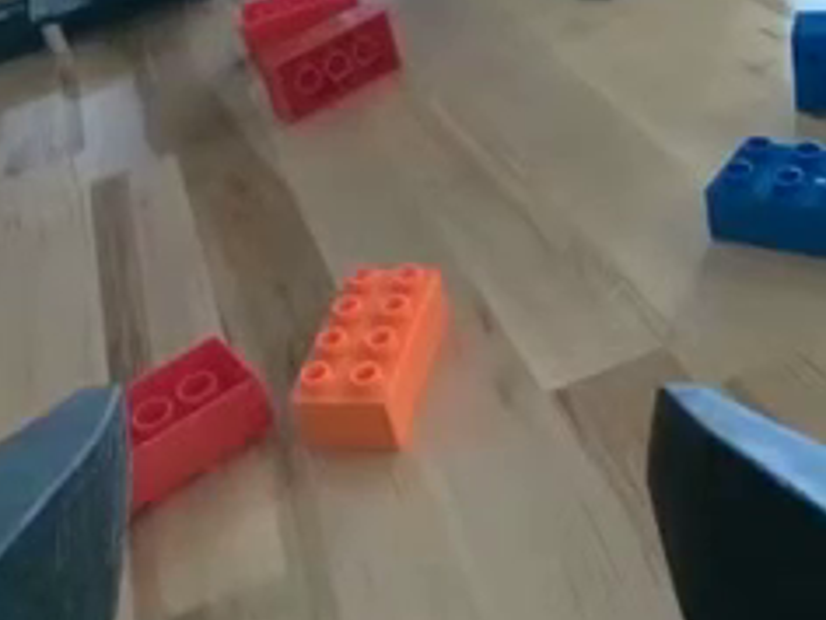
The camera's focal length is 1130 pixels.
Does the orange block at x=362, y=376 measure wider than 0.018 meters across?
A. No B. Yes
B
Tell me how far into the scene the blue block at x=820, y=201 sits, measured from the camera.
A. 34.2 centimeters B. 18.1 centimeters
A
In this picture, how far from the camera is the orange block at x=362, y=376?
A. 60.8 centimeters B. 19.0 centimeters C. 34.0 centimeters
C
